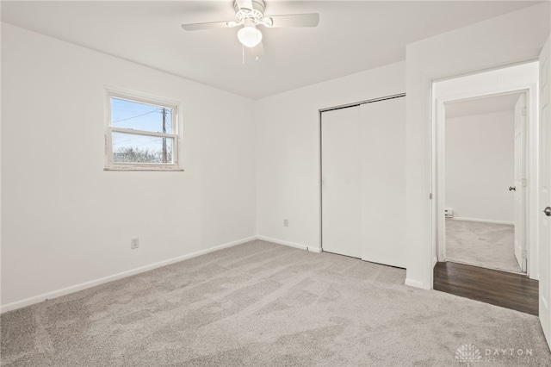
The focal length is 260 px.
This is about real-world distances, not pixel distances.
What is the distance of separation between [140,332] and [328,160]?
3035 millimetres

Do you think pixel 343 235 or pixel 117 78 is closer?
pixel 117 78

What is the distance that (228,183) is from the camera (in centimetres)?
429

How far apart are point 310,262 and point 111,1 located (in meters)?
3.36

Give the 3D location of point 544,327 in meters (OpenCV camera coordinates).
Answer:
(1.92, 1.03, 1.86)

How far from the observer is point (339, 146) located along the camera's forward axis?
379 cm

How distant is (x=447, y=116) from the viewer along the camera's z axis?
6555mm

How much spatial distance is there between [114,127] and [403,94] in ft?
11.3

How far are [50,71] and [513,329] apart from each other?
4.53 metres

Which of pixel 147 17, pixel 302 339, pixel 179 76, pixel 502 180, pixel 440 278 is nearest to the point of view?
pixel 302 339

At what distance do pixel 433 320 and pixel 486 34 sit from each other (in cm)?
247

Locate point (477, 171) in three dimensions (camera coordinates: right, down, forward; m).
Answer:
(4.92, -0.28, 6.36)

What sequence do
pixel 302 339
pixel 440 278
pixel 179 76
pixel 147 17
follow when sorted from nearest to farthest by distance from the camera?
1. pixel 302 339
2. pixel 147 17
3. pixel 440 278
4. pixel 179 76

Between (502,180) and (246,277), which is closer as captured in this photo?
(246,277)

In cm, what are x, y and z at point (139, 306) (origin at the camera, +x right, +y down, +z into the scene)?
(-123, 111, 237)

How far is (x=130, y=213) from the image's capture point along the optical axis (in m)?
3.11

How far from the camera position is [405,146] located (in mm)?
3170

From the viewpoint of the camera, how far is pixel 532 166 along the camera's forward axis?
2.89 metres

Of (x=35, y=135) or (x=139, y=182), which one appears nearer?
(x=35, y=135)

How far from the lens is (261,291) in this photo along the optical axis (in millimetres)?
2635

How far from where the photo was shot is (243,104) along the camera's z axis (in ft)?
14.9

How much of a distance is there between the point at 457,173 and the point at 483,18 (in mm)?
5352

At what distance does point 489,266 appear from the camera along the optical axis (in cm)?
328
